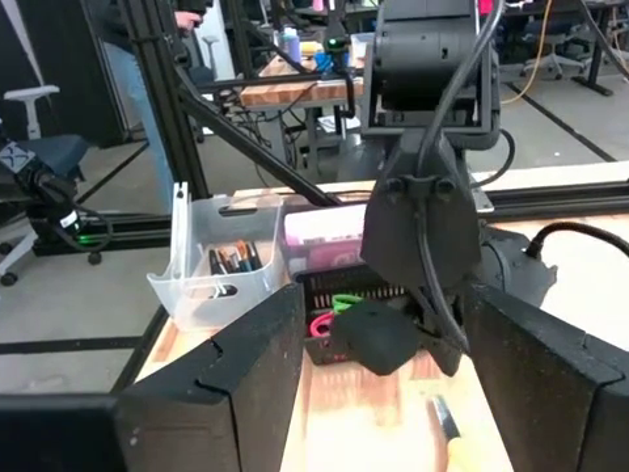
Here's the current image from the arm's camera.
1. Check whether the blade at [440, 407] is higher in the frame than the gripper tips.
No.
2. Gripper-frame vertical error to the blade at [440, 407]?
Down by 0.23 metres.
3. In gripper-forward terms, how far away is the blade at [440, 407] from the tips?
0.21 metres.
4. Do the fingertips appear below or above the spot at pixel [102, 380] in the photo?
Above.
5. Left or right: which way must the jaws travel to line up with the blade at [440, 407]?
Right.
